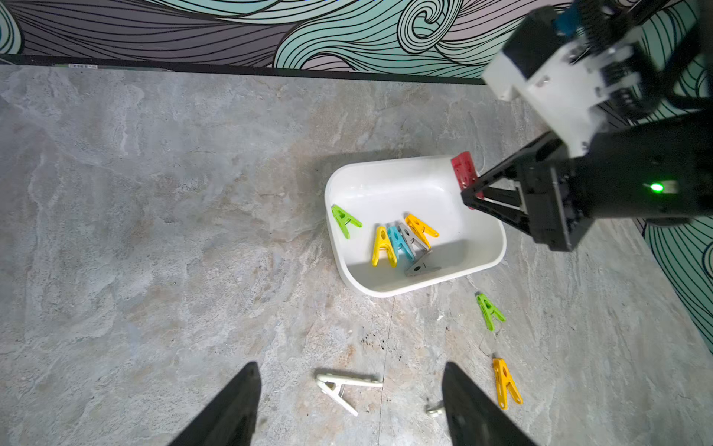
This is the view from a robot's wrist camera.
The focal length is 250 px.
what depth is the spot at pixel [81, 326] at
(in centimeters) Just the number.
25.5
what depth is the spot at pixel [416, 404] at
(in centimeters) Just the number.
30.8
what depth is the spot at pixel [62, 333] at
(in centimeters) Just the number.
25.0
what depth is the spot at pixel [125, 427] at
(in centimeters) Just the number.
23.9
